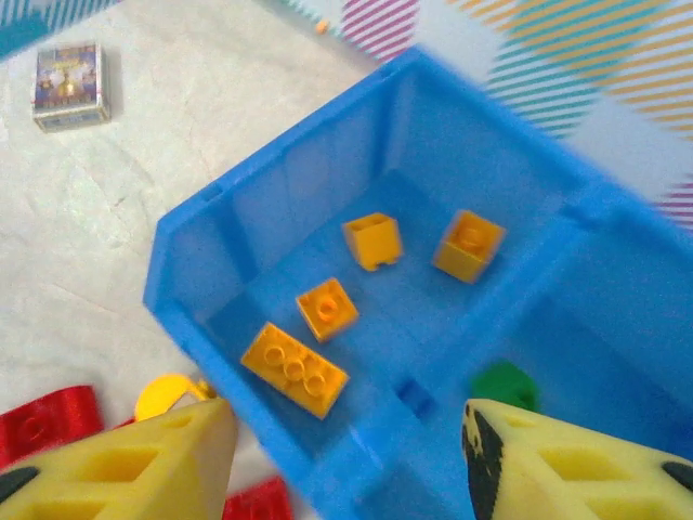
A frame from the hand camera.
- What would you say the width of the small printed tile is?
- 6.0 centimetres
- distance camera the small printed tile
- 38.5 centimetres
